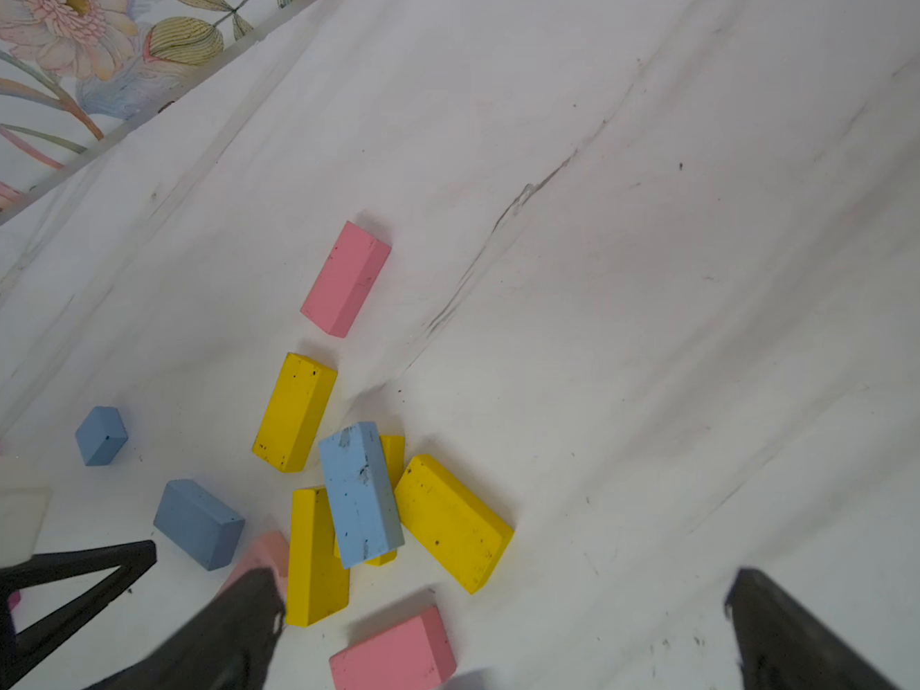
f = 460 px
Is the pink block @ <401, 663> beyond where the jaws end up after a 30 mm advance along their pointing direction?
yes
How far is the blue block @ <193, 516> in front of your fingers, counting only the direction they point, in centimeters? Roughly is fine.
about 15 cm
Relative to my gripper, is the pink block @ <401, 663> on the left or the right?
left
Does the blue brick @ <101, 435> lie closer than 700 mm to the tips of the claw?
yes
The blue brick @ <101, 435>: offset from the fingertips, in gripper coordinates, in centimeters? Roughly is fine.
left by 29 cm, then down by 12 cm, then forward by 21 cm
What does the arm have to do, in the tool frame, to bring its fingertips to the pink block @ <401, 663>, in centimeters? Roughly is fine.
left by 5 cm, then down by 14 cm, then forward by 7 cm
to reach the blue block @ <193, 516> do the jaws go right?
no
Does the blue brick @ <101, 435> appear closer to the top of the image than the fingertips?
yes
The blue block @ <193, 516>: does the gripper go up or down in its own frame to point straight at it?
down
